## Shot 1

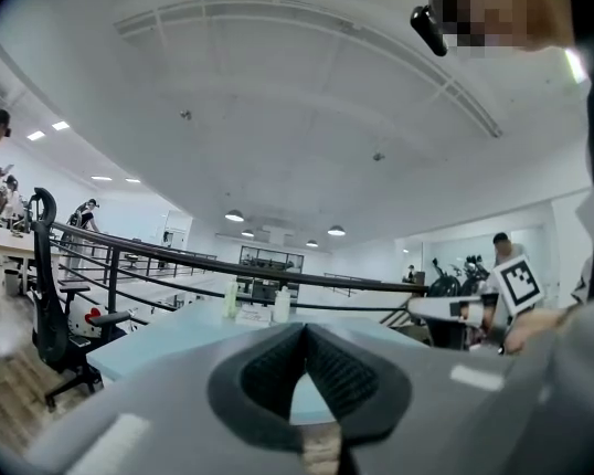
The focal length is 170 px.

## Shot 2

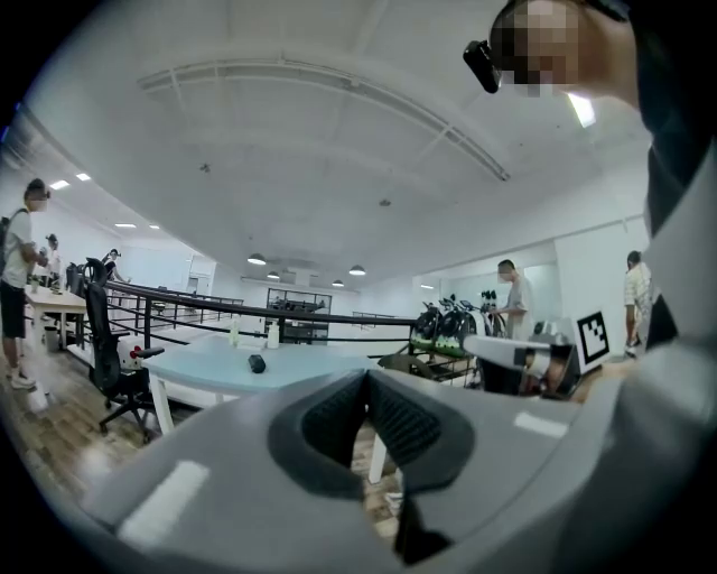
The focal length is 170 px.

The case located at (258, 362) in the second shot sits 70.7cm from the camera.
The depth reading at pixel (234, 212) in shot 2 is 387.1cm.
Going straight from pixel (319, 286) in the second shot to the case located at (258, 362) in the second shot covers 675.1cm.
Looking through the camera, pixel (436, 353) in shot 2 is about 149.8cm away.
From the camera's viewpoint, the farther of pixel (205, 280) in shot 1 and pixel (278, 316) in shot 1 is pixel (205, 280) in shot 1.
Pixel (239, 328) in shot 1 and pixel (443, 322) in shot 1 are 75.4cm apart.
